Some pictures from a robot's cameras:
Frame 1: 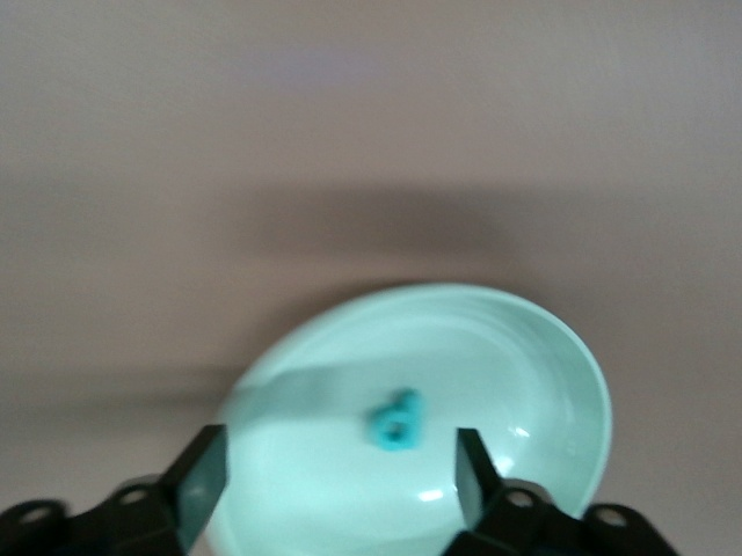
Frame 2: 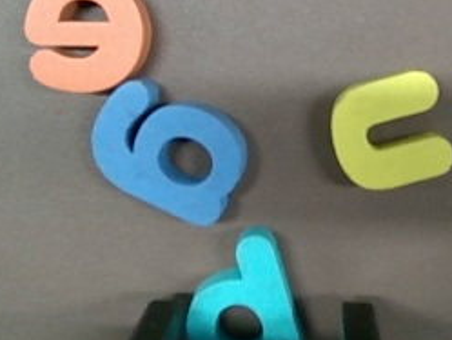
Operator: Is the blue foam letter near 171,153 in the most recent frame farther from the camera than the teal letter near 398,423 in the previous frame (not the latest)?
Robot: No
